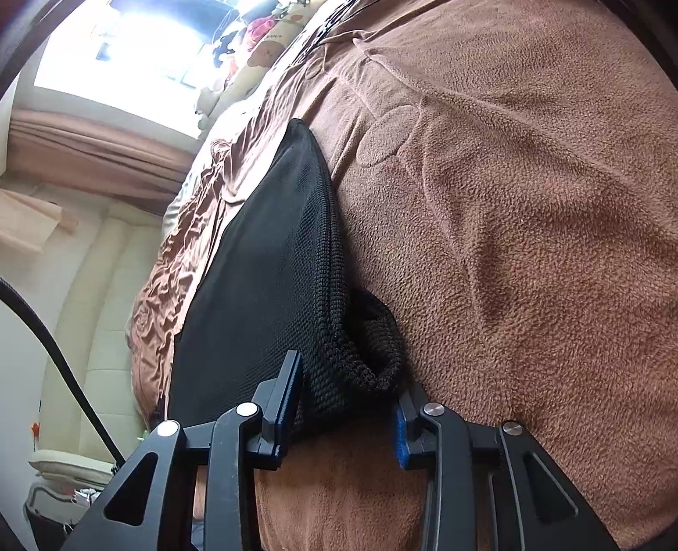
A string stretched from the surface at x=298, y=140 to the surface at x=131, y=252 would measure 169 cm.
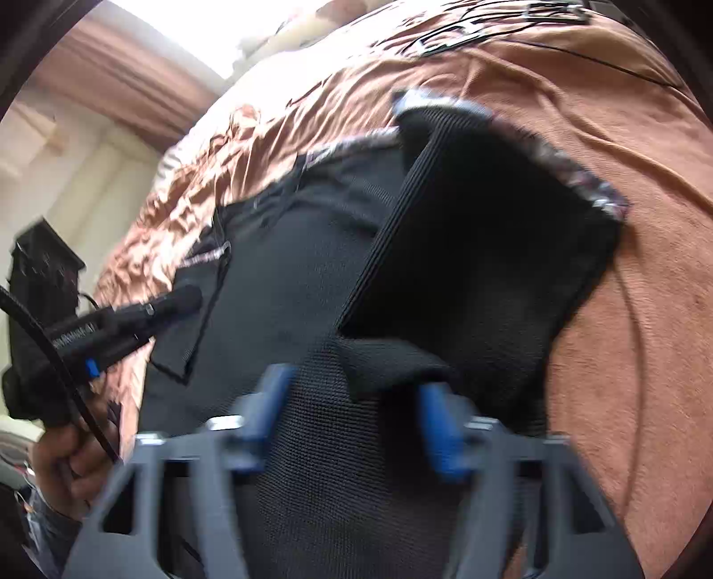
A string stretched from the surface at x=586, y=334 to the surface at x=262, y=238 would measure 31 cm.
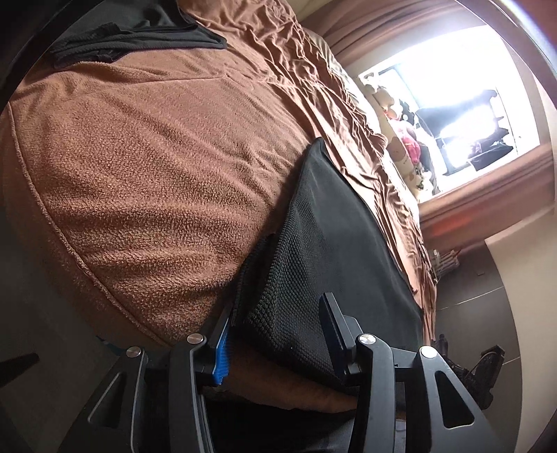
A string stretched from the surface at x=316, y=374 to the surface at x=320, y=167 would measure 24 cm.
